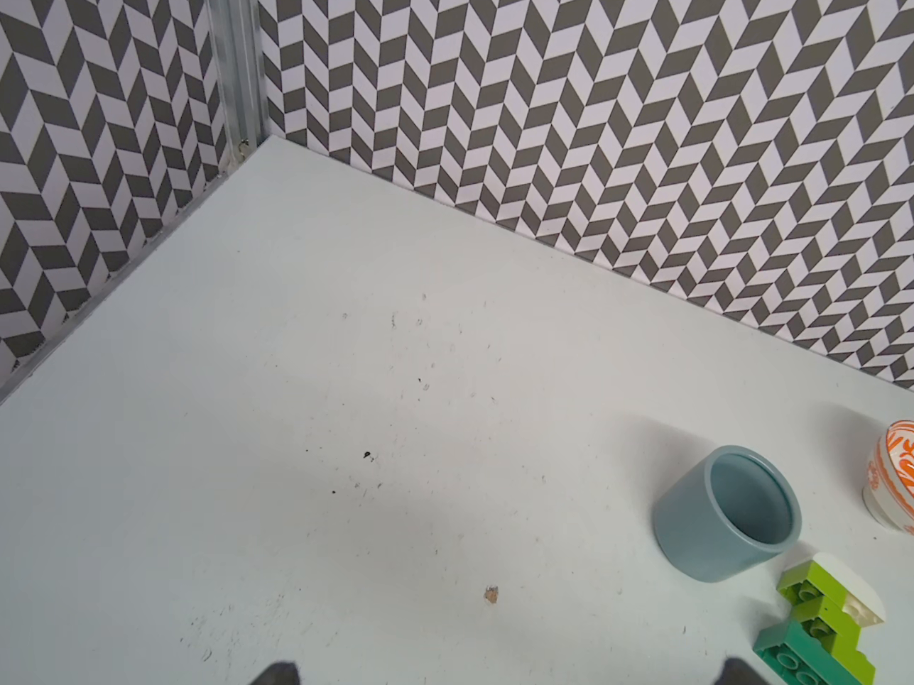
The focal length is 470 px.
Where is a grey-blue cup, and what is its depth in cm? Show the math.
Location: (704, 531)
Opposite edges: (674, 564), (781, 474)
Size in pixels = √((781 - 674)² + (564 - 474)²) = 140 px
Actual size ≈ 10.0 cm
Depth = focal length × actual size / size in pixels = 470 × 10.0 / 140 = 33.6 cm
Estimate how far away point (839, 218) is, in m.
0.496
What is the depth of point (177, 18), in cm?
40.4
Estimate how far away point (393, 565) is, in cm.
31.5
